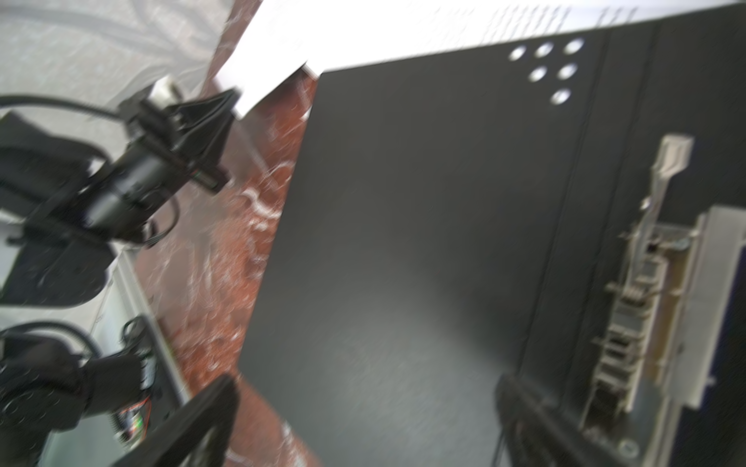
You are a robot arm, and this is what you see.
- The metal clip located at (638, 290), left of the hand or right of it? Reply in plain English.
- Right, I think.
